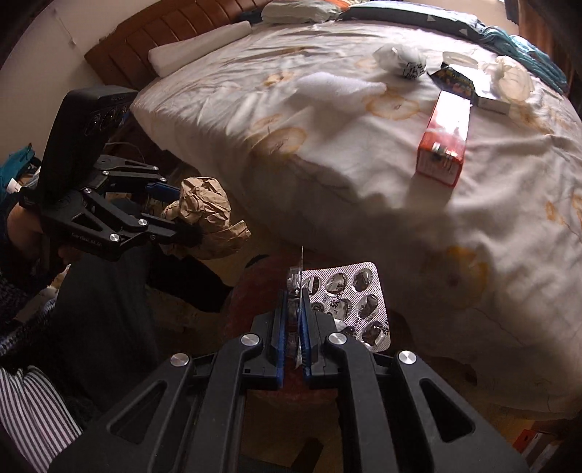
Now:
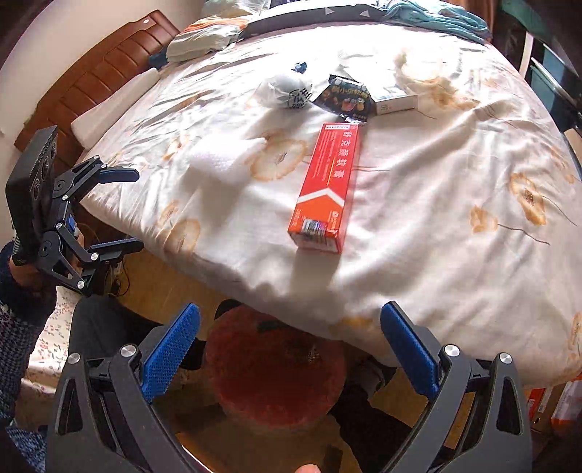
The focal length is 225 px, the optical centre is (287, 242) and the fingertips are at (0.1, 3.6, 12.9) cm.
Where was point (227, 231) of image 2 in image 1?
[339, 143]
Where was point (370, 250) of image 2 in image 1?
[477, 195]
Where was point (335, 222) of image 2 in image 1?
[461, 154]
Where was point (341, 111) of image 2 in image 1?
[452, 90]
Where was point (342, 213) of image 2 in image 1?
[464, 152]
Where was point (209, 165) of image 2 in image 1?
[326, 90]
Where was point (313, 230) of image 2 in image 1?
[442, 152]
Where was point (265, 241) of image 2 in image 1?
[382, 159]
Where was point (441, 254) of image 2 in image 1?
[526, 222]
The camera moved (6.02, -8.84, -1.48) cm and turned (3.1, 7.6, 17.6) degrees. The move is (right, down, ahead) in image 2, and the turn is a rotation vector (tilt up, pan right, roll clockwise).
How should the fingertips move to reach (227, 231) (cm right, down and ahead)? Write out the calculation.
Match in image 1: (339, 143)
Lens distortion: too large to triangulate
Depth by eye ≈ 24.2 cm
Right of the camera = (x − centre x) × depth ÷ focal length = (227 − 287) × 24.2 ÷ 225 = -6.5 cm
Down from the camera = (y − centre y) × depth ÷ focal length = (231 − 242) × 24.2 ÷ 225 = -1.2 cm
Offset = (right, down, depth) − fingertips = (-6.5, -1.2, 24.2) − (0.1, 3.6, 12.9) = (-6.6, -4.8, 11.3) cm
Between the fingers? no
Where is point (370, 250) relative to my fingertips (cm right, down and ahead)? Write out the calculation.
Match in image 1: (477, 195)
Lens distortion: too large to triangulate
Depth by eye ≈ 18.4 cm
Right of the camera ≈ 7.2 cm
Down from the camera ≈ 0.7 cm
Offset = (right, down, depth) − fingertips = (7.2, 0.7, 18.4) − (0.1, 3.6, 12.9) = (7.1, -2.9, 5.5) cm
Between the fingers? no
